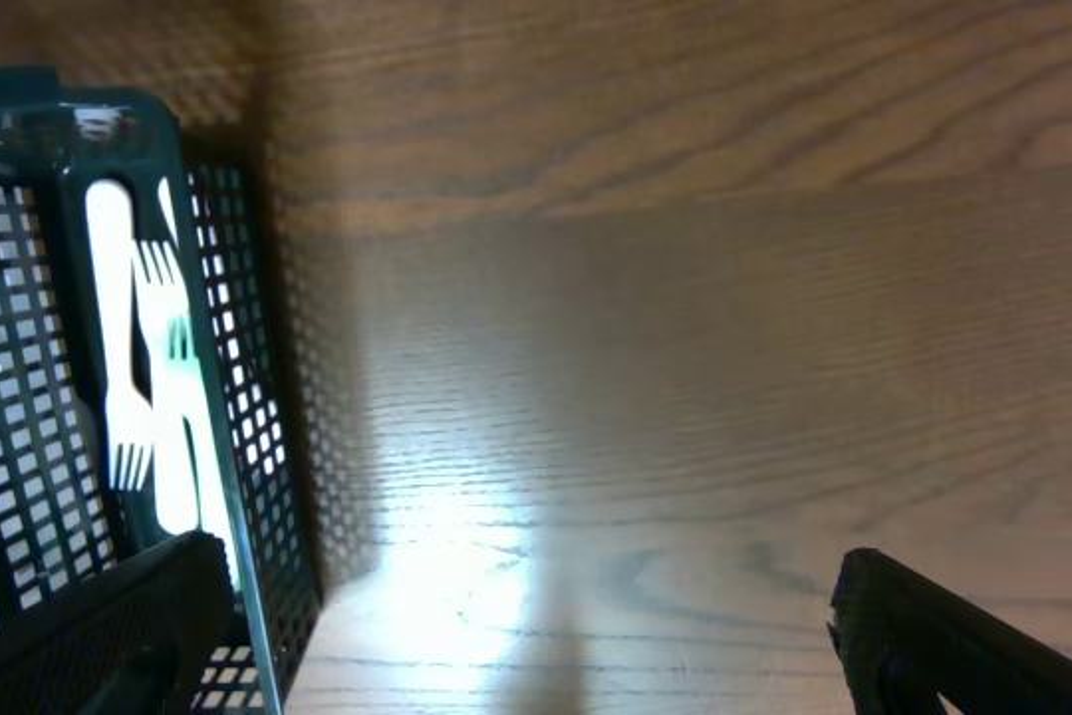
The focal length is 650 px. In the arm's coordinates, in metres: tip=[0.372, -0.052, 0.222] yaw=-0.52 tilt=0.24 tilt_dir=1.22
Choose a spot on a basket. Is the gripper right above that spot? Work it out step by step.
Basket: pixel (8, 140)
Spot straight below the gripper: (548, 334)
Gap right in the picture ≈ -0.223 m
Gap up in the picture ≈ 0.088 m
Picture right, in the arm's axes = (cos(yaw), sin(yaw)) = (cos(-0.52), sin(-0.52)) = (0.868, -0.497)
Picture up, in the arm's axes = (-sin(yaw), cos(yaw)) = (0.497, 0.868)
Move = gap right × picture right + gap up × picture up = -0.223 × (0.868, -0.497) + 0.088 × (0.497, 0.868) = (-0.150, 0.187) m
Goal = tip + move = (0.372, -0.052) + (-0.150, 0.187) = (0.222, 0.135) m
Distance to move = √((-0.150)² + 0.187²) = 0.240 m
Lined up (within 0.02 m)? 0.240 ≥ 0.02, so no
